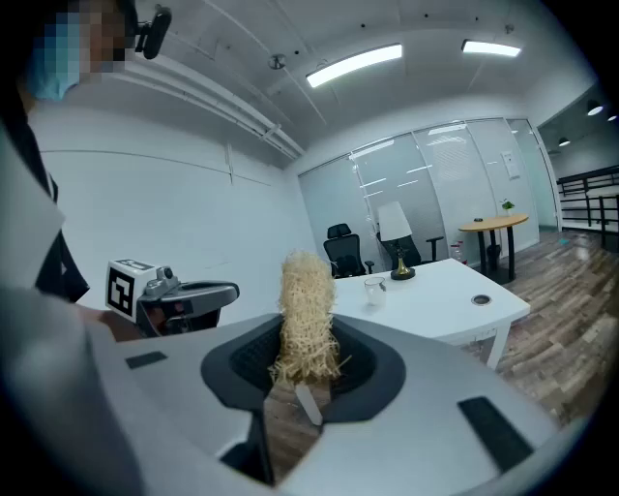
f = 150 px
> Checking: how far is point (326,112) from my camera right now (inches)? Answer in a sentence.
The estimated depth of point (326,112) from the camera is 89.4 in.
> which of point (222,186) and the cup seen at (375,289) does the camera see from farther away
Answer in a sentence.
Comparing the cup seen at (375,289) and point (222,186), the more distant object is point (222,186).
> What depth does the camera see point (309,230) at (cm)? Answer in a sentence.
Measured from the camera, point (309,230) is 274.7 cm away.
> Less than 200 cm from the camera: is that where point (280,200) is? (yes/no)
No
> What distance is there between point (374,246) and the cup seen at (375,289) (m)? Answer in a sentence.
A string stretched from point (374,246) to the cup seen at (375,289) would measure 2.024 m.
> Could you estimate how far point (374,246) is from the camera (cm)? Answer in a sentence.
In this image, the depth of point (374,246) is roughly 231.9 cm.
